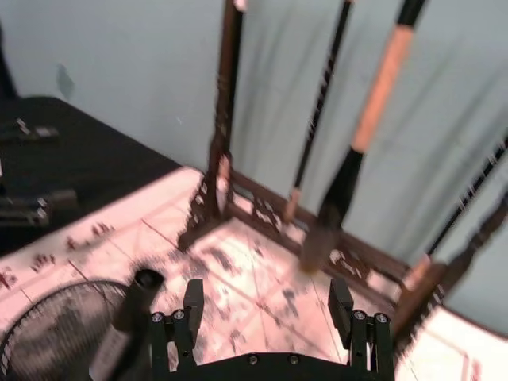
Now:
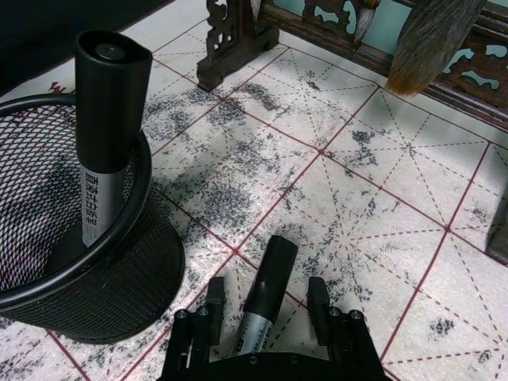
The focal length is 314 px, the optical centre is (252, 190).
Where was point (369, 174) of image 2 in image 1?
[292, 324]
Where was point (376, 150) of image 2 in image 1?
[299, 306]
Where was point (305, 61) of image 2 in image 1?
[254, 234]
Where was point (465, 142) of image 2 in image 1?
[359, 301]
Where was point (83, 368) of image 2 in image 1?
out of view
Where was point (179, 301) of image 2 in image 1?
out of view
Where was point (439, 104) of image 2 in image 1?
hidden
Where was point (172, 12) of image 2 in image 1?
[163, 187]
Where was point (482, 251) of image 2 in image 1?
out of view
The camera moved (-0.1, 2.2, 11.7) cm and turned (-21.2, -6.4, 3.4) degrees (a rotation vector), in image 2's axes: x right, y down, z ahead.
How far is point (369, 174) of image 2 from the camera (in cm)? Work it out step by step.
Same point in image 1: (292, 324)
Lens distortion: small
Corrected for the turn = (292, 324) rotated by (21.2, 6.4, -3.4) degrees = (328, 198)
Parallax in x = 328 - 369 = -41 px
Pixels from centre = 328 - 252 = 76 px
Depth = (focal length * move right - pixels from centre * move ahead) / parallax = (314 * (-0.1) - 76 * 11.7) / (-41) = (-31.4 - 889.2) / (-41) = -920.6 / (-41) = 22.5 cm
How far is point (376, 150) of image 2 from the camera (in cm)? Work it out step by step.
Same point in image 1: (299, 306)
Lens distortion: small
Corrected for the turn = (299, 306) rotated by (21.2, 6.4, -3.4) degrees = (335, 182)
Parallax in x = 335 - 376 = -41 px
Pixels from centre = 335 - 252 = 83 px
Depth = (focal length * move right - pixels from centre * move ahead) / parallax = (314 * (-0.1) - 83 * 11.7) / (-41) = (-31.4 - 971.1) / (-41) = -1002.5 / (-41) = 24.5 cm
